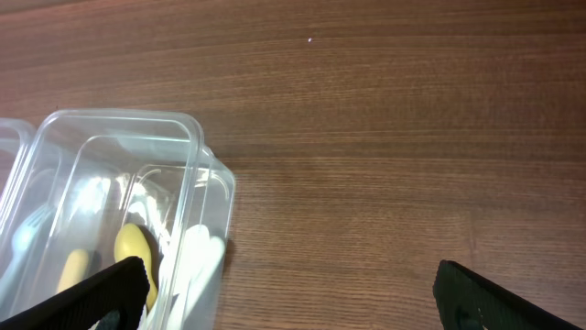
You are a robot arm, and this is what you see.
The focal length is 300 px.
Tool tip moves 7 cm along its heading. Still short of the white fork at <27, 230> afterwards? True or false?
true
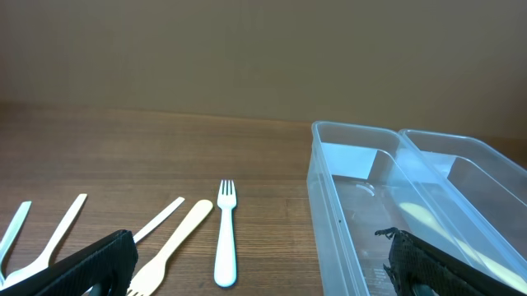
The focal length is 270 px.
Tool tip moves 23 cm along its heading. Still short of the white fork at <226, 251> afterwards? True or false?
false
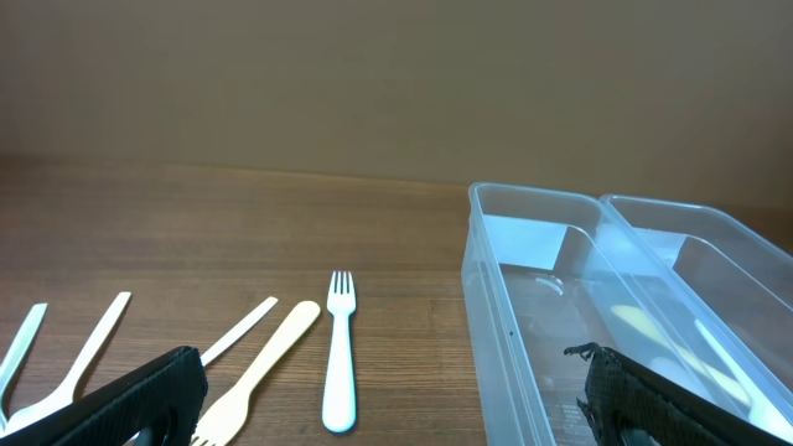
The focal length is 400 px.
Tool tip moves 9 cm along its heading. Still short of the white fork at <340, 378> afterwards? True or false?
true
